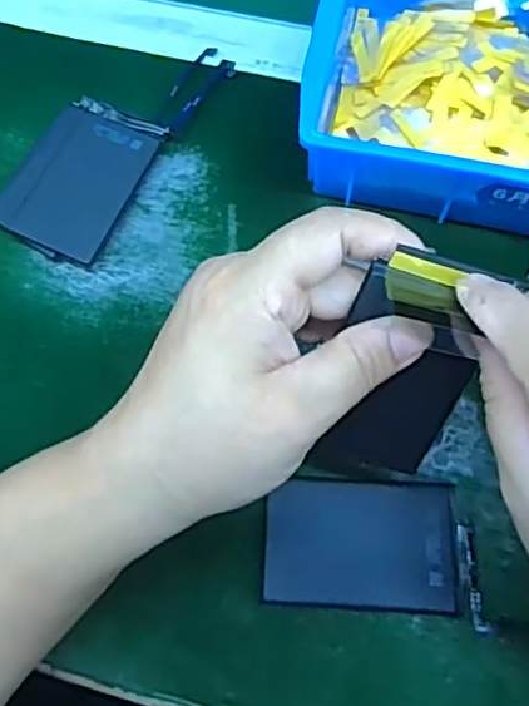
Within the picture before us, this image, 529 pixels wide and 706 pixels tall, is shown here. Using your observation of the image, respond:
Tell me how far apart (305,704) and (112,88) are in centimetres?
30.4

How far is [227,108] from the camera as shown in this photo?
0.38 meters

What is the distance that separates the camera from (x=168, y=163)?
0.36 meters

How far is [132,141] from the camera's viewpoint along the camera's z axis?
1.157 feet

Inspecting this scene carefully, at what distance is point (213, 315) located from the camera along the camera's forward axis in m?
0.21

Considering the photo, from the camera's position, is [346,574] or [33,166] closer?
[346,574]

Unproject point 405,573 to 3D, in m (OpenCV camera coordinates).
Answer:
(0.056, 0.084, 0.310)

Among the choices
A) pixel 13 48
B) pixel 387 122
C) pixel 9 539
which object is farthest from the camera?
pixel 13 48

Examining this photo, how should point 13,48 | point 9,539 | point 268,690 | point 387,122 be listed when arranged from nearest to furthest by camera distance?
point 9,539 → point 268,690 → point 387,122 → point 13,48

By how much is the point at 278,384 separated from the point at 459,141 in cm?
19.0

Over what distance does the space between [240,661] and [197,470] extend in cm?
12.5

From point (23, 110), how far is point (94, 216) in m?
0.09

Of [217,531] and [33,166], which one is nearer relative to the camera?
[217,531]

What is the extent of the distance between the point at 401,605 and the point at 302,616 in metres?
0.04

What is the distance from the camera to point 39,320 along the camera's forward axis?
0.34 m

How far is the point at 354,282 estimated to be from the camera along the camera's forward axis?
23.1cm

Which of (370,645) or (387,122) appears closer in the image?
(370,645)

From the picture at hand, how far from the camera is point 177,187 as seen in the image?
361 millimetres

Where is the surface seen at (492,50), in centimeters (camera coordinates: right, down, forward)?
(12.2, -16.0, 35.3)

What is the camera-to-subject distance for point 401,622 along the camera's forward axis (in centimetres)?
30.9

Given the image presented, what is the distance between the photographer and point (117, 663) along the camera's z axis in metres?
0.30

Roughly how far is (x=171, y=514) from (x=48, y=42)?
0.967 ft

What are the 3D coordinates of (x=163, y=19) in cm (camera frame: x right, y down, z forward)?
(-6.1, -20.0, 39.3)
